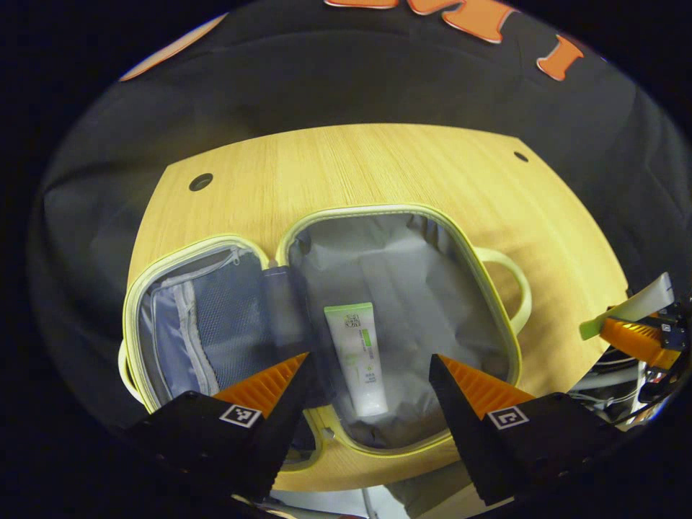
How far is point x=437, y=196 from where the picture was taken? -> 36.8 cm.
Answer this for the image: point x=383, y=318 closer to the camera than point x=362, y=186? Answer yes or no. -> Yes.
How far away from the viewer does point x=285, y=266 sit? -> 22.2 cm.
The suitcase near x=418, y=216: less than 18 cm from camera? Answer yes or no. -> No.
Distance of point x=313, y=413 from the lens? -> 15.6 cm.
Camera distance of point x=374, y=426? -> 18.5 cm.
